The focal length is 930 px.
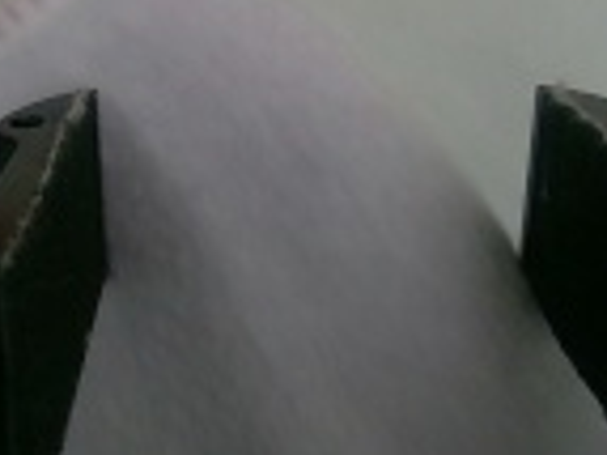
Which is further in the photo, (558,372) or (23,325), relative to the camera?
(558,372)

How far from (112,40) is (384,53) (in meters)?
0.040

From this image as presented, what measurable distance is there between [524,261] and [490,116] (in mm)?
26

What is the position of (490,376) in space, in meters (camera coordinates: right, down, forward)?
(0.022, 0.018, 0.118)

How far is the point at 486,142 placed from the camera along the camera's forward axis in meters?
0.128

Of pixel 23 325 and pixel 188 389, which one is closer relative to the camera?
pixel 23 325

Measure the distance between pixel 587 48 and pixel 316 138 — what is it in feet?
0.134

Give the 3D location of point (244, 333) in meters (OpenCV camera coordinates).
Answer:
(-0.008, 0.013, 0.119)

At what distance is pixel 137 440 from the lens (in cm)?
11.6

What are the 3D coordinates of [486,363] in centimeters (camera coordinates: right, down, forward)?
(2.2, 1.6, 11.8)

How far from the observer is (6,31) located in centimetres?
13.2

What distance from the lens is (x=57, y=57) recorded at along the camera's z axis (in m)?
0.131

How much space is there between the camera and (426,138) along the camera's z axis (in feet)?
0.418

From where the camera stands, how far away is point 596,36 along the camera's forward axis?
13.3 centimetres

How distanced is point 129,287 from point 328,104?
38mm

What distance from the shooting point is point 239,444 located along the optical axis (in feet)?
0.379

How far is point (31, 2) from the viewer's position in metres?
0.134

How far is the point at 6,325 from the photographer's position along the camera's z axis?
69 mm

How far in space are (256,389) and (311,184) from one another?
1.08 inches

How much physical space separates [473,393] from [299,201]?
0.032 meters

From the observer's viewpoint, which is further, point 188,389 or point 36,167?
point 188,389
